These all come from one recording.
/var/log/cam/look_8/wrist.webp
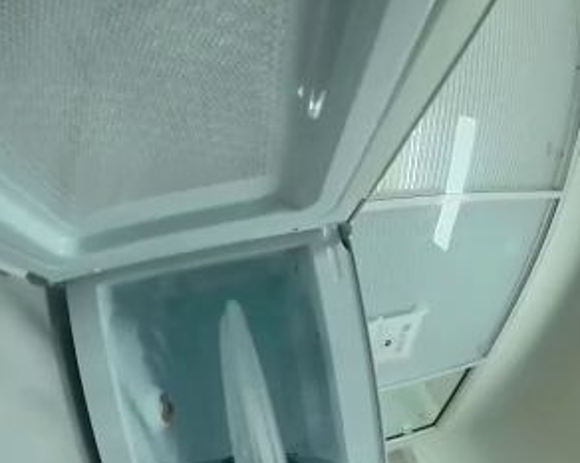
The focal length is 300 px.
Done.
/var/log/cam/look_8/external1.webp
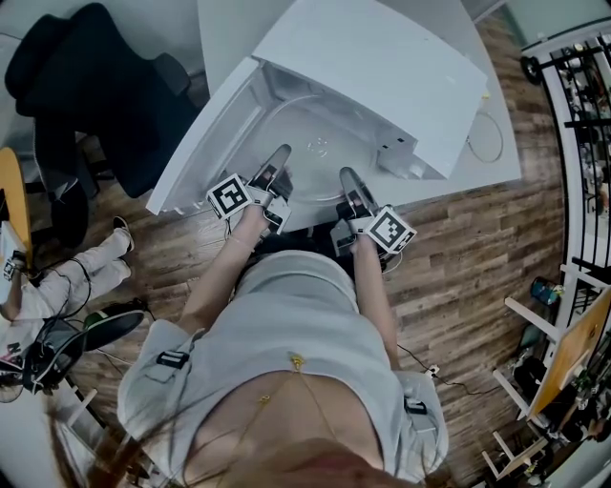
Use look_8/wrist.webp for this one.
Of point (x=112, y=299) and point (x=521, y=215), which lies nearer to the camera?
point (x=112, y=299)

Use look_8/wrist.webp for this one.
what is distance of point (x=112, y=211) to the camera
15.9 cm

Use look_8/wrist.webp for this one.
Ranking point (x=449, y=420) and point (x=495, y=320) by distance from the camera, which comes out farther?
point (x=449, y=420)

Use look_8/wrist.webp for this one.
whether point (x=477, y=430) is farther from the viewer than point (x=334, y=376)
yes

